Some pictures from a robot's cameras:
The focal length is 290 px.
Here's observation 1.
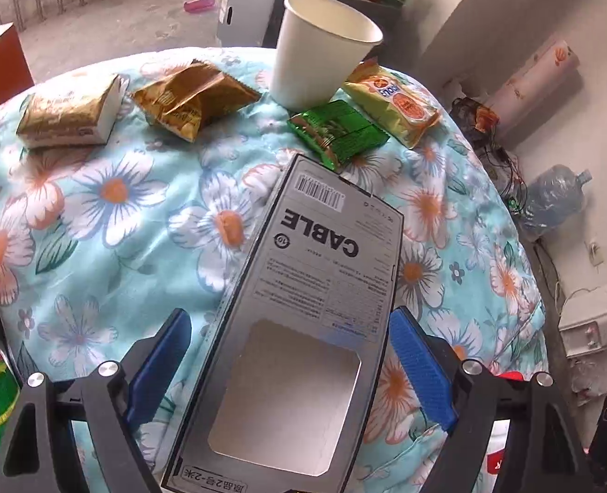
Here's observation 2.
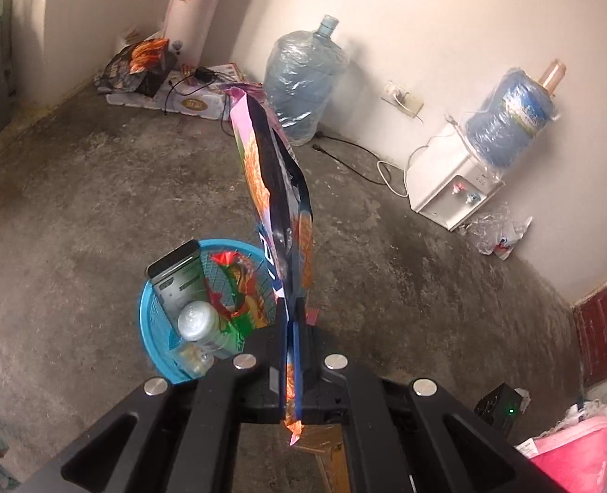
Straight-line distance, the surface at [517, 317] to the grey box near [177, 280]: one thousand five hundred forty-six millimetres.
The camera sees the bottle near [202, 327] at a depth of three hundred seventy-four millimetres.
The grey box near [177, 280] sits three hundred fifty-nine millimetres from the camera.
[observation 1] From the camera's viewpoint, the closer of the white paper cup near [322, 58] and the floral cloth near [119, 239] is the floral cloth.
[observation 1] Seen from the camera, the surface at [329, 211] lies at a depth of one hundred fifty-three millimetres.
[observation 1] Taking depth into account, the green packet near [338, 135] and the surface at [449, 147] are one hundred forty-one millimetres apart.
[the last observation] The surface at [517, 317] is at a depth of one thousand one hundred forty-four millimetres.
